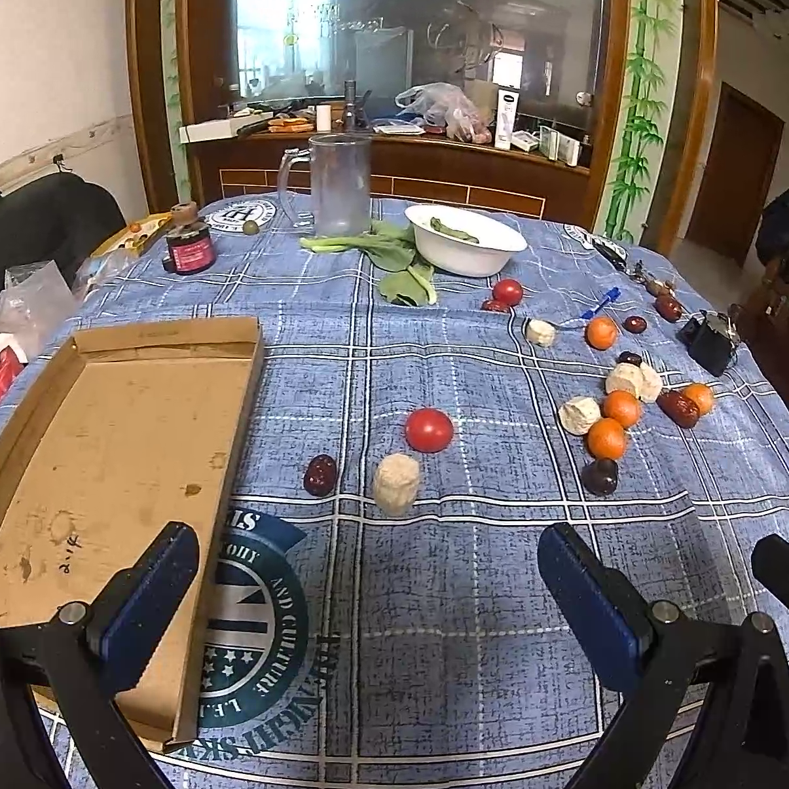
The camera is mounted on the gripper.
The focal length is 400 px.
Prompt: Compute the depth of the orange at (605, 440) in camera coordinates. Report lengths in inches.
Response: 10.0 in

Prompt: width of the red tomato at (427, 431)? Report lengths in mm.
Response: 32 mm

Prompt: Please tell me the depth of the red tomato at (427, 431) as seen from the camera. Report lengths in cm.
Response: 26.2 cm

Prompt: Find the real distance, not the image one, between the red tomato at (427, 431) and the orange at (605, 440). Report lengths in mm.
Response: 133 mm

